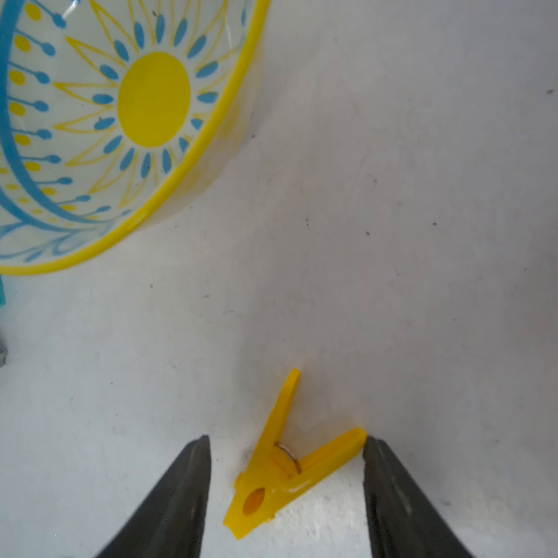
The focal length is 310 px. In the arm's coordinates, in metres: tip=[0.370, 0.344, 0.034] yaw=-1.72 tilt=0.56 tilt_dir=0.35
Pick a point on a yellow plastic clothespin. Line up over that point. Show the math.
Yellow plastic clothespin: at (277, 477)
Where the gripper would land: (303, 433)
Offset right in the image ≈ -0.006 m
Offset up in the image ≈ -0.011 m
Image right, in the arm's axes = (cos(yaw), sin(yaw)) = (cos(-1.72), sin(-1.72)) = (-0.149, -0.989)
Image up, in the arm's axes = (-sin(yaw), cos(yaw)) = (0.989, -0.149)
Move = offset right · image right + offset up · image up = -0.006 · (-0.149, -0.989) + (-0.011) · (0.989, -0.149) = (-0.010, 0.008) m
Target = tip + move = (0.370, 0.344) + (-0.010, 0.008) = (0.360, 0.352) m
Length of the move = √((-0.010)² + 0.008²) = 0.013 m
Lined up already (within 0.02 m)? 0.013 < 0.02, so yes
